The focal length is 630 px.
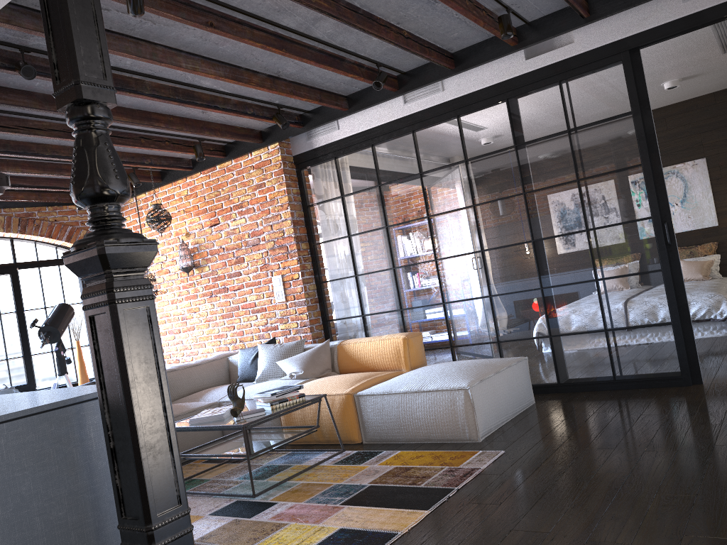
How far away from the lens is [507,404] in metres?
4.18

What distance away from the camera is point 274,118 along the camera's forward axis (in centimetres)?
535

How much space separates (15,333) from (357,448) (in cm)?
4210

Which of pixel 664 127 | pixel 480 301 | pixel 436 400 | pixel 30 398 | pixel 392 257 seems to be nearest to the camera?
pixel 30 398

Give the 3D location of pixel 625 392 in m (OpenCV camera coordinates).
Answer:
(1.86, 0.82, 4.46)

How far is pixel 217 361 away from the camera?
6.04 meters

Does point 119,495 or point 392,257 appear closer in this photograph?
point 119,495

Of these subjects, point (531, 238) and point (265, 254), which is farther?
point (265, 254)

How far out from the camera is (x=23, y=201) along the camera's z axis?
6694 millimetres

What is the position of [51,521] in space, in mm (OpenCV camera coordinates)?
(-911, 717, 1839)

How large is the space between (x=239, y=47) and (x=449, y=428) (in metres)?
2.79

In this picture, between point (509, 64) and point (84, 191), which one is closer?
point (84, 191)

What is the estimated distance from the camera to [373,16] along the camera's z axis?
13.0 ft

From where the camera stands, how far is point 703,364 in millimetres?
4978

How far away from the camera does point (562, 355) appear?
4.81m

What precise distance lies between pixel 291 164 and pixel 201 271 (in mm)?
1581

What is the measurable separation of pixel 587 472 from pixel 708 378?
206 cm

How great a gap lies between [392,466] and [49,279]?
4294cm

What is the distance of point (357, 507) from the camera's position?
9.82ft

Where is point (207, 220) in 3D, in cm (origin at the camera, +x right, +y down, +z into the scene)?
(-164, -59, 662)

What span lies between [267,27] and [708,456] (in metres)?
3.36

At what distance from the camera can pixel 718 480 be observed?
258 cm

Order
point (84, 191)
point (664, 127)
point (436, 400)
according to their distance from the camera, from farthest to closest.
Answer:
point (664, 127) > point (436, 400) > point (84, 191)
